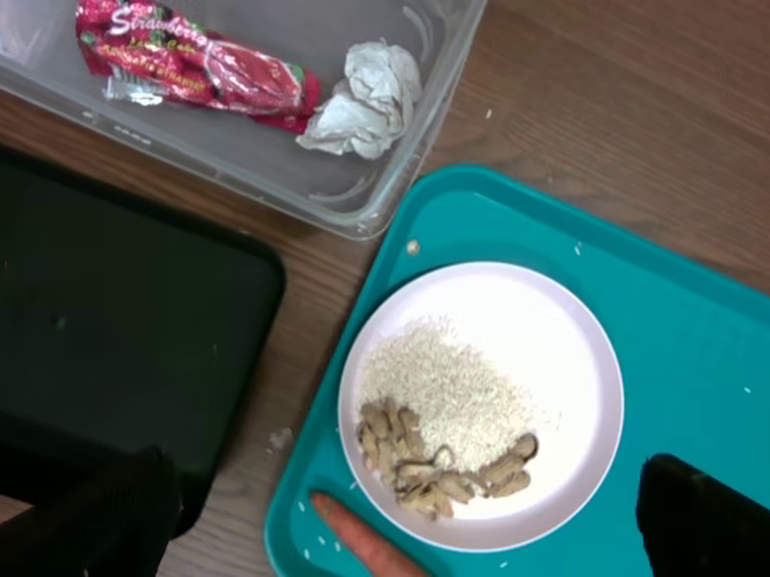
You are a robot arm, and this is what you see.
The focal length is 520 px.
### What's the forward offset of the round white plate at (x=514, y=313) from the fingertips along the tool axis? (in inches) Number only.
9.4

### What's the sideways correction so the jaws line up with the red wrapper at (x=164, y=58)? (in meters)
left 0.145

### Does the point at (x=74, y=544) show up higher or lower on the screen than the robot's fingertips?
lower

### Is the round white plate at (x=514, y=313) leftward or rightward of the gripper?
right

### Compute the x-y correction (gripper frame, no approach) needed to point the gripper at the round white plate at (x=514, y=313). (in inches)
right 2.7 / down 3.8

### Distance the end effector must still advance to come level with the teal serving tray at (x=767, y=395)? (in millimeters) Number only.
232

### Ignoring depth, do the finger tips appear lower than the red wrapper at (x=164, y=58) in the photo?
yes

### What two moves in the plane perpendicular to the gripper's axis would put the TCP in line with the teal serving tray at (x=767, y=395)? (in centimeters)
right 25.8 / down 16.0

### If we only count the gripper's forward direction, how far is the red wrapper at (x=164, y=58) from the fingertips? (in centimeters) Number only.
26.3

